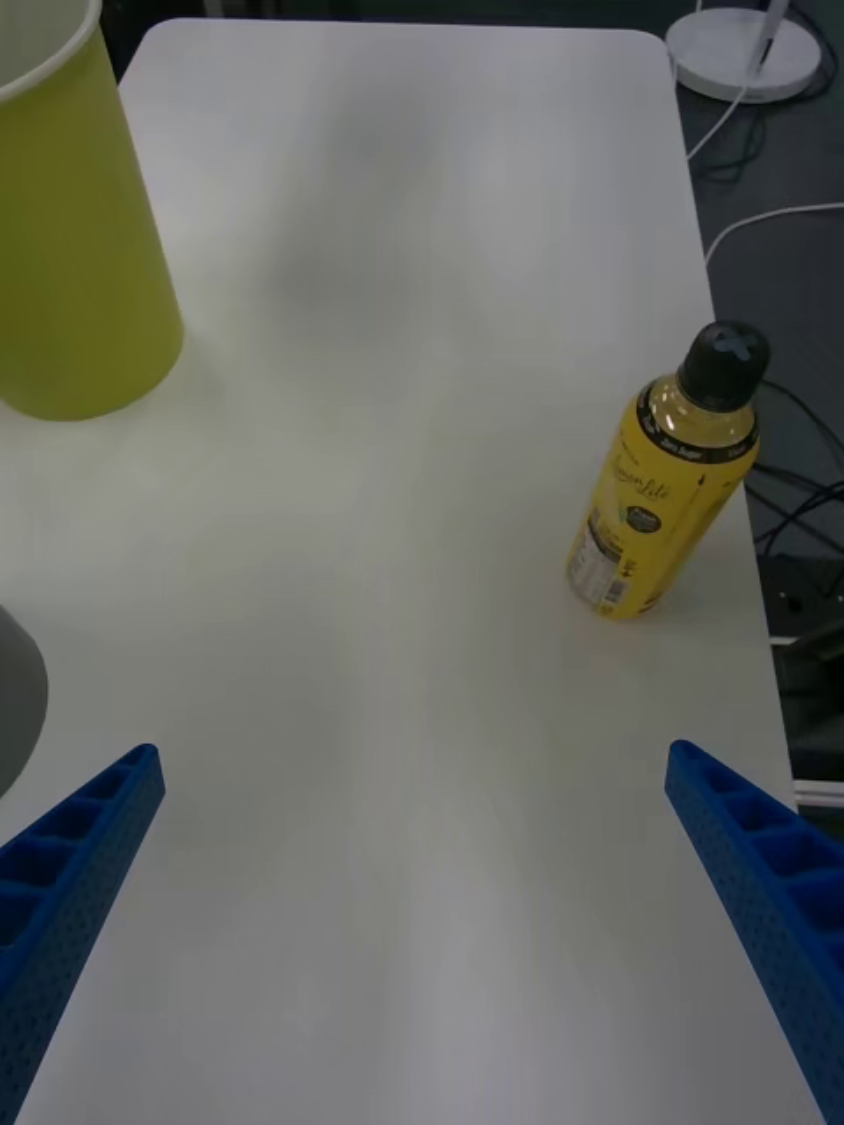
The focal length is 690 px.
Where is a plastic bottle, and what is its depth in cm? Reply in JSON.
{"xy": [663, 508], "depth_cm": 32.6}
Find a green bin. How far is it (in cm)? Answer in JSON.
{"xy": [72, 246], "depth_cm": 41.5}
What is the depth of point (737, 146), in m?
1.900
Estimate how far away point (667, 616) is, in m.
0.443
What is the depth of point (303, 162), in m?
0.678
